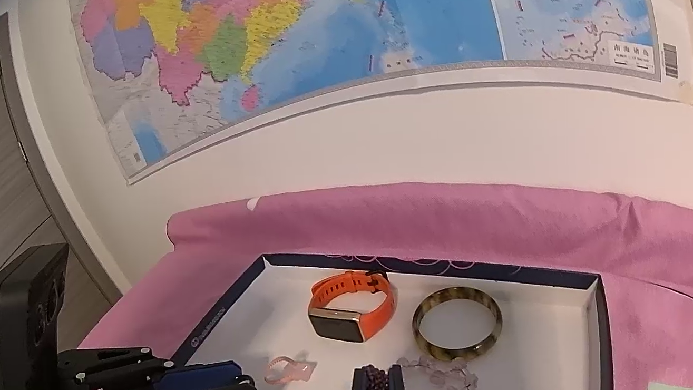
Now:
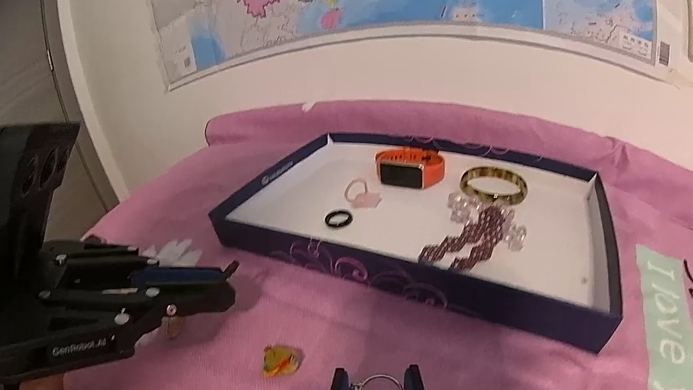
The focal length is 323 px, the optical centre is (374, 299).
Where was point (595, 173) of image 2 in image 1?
[595, 276]
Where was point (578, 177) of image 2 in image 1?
[573, 286]
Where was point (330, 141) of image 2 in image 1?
[267, 264]
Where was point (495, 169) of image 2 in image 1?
[460, 289]
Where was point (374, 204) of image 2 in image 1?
[307, 374]
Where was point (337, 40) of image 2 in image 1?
[263, 123]
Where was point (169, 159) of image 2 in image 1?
[149, 250]
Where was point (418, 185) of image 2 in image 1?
[358, 338]
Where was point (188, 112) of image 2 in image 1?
[152, 207]
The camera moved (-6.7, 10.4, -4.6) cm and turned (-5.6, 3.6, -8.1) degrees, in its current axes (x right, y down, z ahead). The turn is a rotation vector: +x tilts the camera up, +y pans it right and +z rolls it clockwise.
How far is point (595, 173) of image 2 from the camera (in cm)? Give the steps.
Same point in image 1: (595, 276)
Lens distortion: too large to triangulate
Estimated depth ≈ 23.0 cm
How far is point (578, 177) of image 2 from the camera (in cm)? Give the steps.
Same point in image 1: (573, 286)
Lens distortion: too large to triangulate
Estimated depth ≈ 24.2 cm
